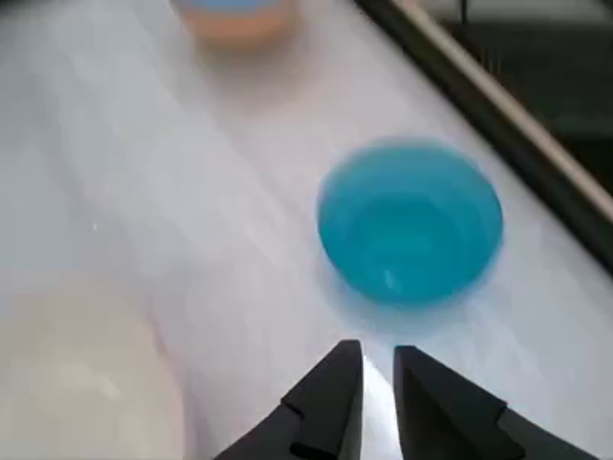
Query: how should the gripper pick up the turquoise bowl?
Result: Pinch one side of the rim gently and keep the bowl level as you lift.
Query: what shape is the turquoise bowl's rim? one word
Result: round
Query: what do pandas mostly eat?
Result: bamboo
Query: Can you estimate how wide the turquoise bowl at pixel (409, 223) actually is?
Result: About 121 millimeters, judging by the image.
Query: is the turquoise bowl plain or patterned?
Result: plain, solid color
